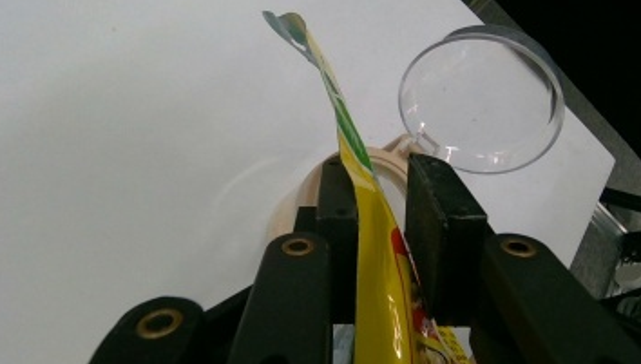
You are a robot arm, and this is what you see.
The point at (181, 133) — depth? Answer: 29.1 cm
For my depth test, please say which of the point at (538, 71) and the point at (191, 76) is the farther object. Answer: The point at (191, 76)
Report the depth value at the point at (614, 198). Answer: 128.6 cm
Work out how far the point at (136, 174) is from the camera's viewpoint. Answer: 27.3 cm
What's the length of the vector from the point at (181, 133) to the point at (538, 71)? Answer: 23.2 cm
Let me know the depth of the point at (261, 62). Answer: 32.6 cm
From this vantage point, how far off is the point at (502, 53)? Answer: 17.2 cm
